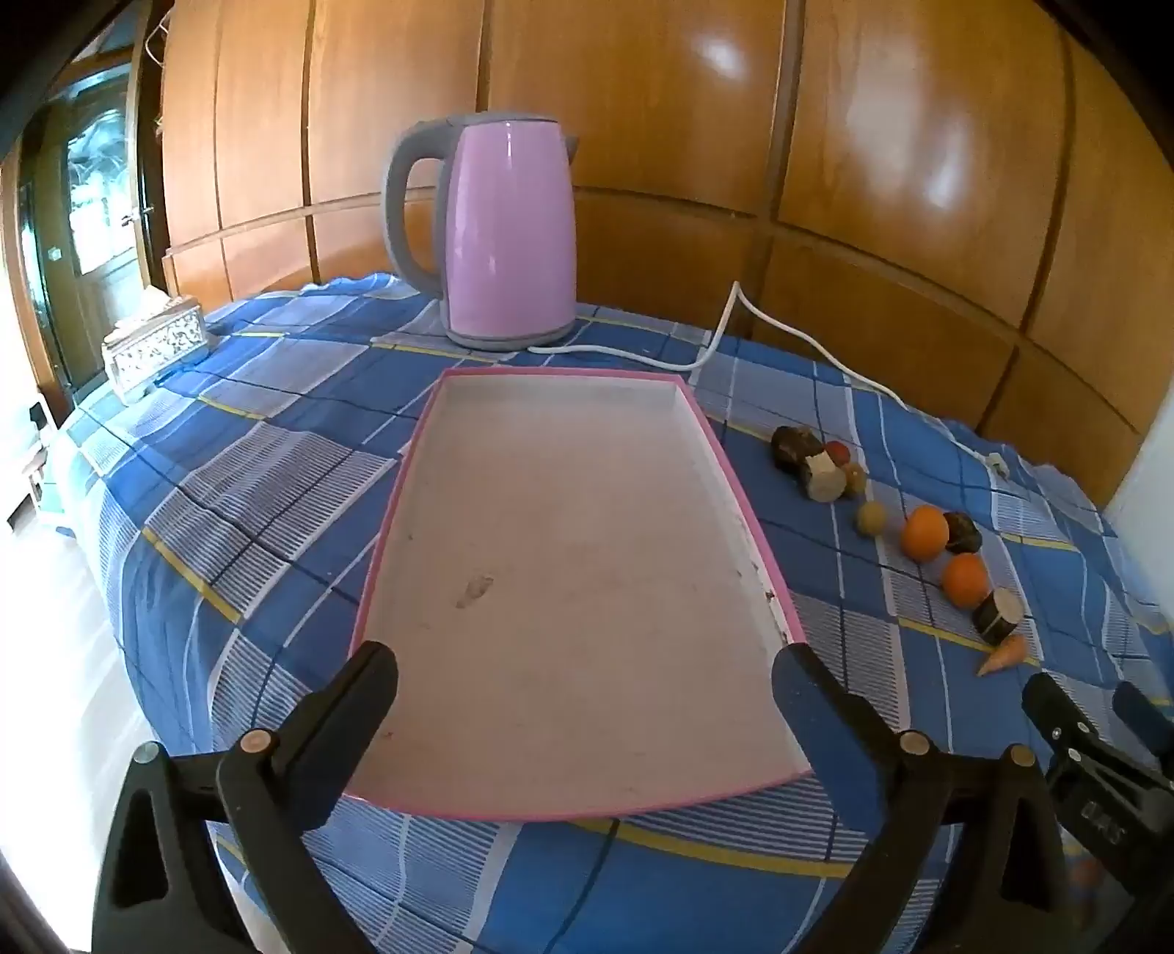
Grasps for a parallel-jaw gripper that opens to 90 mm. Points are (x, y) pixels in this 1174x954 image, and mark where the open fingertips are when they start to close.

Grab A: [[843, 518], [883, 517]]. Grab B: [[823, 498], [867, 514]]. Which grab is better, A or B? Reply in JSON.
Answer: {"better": "A", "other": "finger_hits_object"}

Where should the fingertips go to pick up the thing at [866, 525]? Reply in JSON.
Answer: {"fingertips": [[858, 499], [886, 554]]}

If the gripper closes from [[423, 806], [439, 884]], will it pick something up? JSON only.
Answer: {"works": false, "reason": "off_balance"}

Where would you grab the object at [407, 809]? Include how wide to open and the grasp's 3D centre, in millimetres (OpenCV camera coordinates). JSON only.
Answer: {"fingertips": [[595, 789], [602, 851]], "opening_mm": 25, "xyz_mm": [6, 111, 134]}

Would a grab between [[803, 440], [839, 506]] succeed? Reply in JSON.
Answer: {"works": true}

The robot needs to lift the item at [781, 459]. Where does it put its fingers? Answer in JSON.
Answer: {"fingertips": [[789, 478], [870, 484]]}

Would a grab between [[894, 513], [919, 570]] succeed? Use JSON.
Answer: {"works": true}

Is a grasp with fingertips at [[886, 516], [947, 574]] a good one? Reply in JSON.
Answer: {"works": false, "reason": "blocked"}

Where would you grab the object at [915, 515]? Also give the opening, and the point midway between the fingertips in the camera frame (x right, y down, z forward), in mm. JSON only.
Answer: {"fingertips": [[886, 534], [947, 551]], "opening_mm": 64, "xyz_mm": [245, 23, 262]}

